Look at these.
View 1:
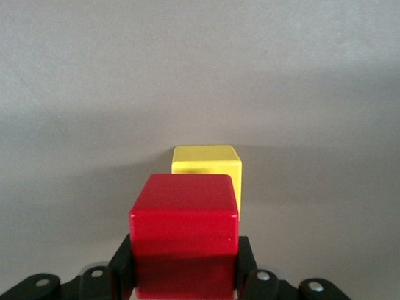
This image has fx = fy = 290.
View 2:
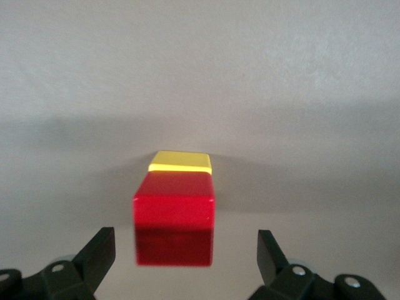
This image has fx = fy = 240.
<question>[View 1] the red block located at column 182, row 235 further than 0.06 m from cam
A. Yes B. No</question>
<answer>A.</answer>
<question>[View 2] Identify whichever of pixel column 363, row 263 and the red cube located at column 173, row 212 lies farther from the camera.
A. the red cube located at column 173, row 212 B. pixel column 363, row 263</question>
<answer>B.</answer>
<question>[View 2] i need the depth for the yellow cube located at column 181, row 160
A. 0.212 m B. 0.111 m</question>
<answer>A.</answer>
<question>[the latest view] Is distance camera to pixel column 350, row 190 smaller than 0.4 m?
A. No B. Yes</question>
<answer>B.</answer>
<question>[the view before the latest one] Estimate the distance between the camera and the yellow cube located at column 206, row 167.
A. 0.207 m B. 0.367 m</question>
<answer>A.</answer>
